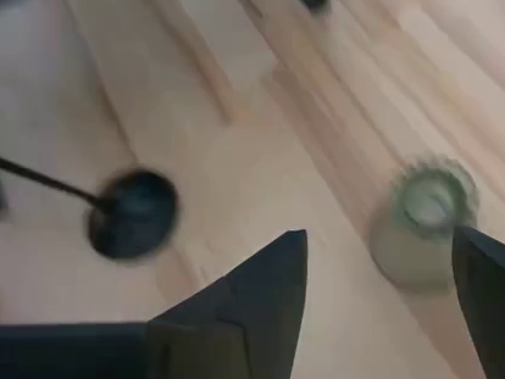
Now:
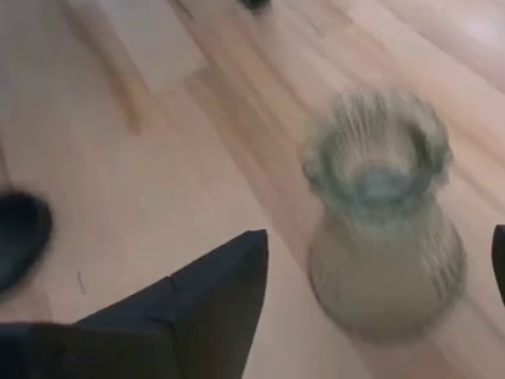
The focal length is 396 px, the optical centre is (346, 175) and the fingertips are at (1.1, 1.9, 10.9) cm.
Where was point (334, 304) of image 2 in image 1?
[386, 267]
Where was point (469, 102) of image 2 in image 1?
[492, 114]
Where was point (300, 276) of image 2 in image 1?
[362, 247]
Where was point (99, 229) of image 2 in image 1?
[213, 203]
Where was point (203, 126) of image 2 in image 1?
[281, 122]
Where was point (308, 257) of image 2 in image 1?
[368, 235]
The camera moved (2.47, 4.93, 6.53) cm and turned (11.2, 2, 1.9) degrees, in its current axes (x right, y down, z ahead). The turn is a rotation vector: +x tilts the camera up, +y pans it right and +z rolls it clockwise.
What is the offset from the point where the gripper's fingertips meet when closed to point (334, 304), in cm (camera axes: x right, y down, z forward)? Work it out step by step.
Match in image 1: (386, 267)
Lens distortion: small
Corrected for the turn = (386, 267) rotated by (-11.2, -2, -1.9) degrees = (379, 352)
Shift in y = 352 − 304 = 48 px
Pixels from centre = 352 − 175 = 177 px
Depth = (focal length × move down − pixels from centre × move ahead) / shift = (396 × 4.93 − 177 × 6.53) / 48 = (1952.28 − 1155.81) / 48 = 796.47 / 48 = 16.6 cm
Right of the camera = (x − centre x) × depth / focal length = (334 − 346) × 16.6 / 396 = -0.5 cm
Down from the camera = (y − centre y) × depth / focal length = (304 − 175) × 16.6 / 396 = 5.4 cm
Offset = (right, down, depth) − fingertips = (-0.5, 5.4, 16.6) − (1.1, 1.9, 10.9) = (-1.6, 3.5, 5.7) cm
Between the fingers? no
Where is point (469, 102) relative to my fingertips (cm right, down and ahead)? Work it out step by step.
Match in image 1: (492, 114)
Lens distortion: small
Corrected for the turn = (492, 114) rotated by (-11.2, -2, -1.9) degrees = (474, 188)
Shift in y = 188 − 102 = 86 px
Pixels from centre = 188 − 175 = 13 px
Depth = (focal length × move down − pixels from centre × move ahead) / shift = (396 × 4.93 − 13 × 6.53) / 86 = (1952.28 − 84.89) / 86 = 1867.39 / 86 = 21.7 cm
Right of the camera = (x − centre x) × depth / focal length = (469 − 346) × 21.7 / 396 = 6.7 cm
Down from the camera = (y − centre y) × depth / focal length = (102 − 175) × 21.7 / 396 = -4.0 cm
Offset = (right, down, depth) − fingertips = (6.7, -4.0, 21.7) − (1.1, 1.9, 10.9) = (5.6, -5.9, 10.8) cm
Between the fingers? no
